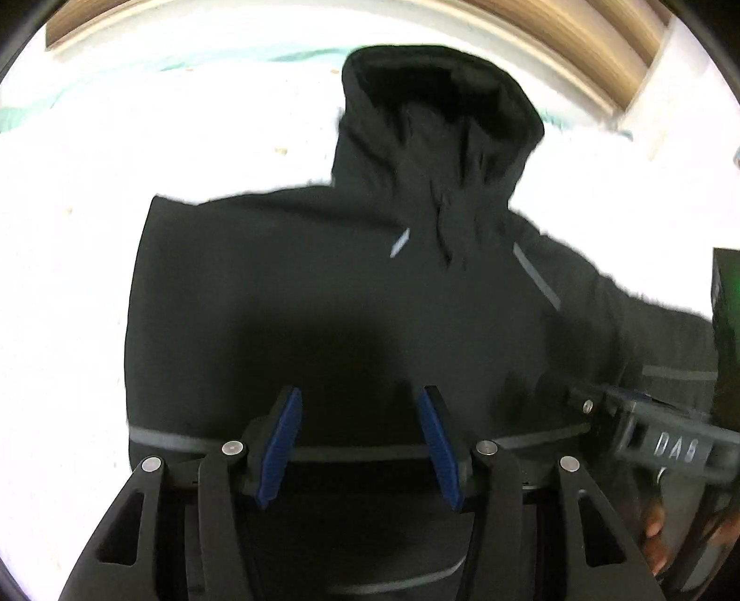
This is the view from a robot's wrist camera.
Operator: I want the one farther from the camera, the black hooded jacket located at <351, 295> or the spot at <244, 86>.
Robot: the spot at <244, 86>
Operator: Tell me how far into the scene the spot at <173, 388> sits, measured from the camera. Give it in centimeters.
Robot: roughly 12.0 cm
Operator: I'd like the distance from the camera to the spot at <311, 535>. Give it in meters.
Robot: roughly 0.106 m
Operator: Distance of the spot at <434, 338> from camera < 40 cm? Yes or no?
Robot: yes
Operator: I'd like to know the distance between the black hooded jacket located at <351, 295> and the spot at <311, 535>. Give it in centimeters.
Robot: roughly 14.7 cm
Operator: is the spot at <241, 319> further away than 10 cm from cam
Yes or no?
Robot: yes
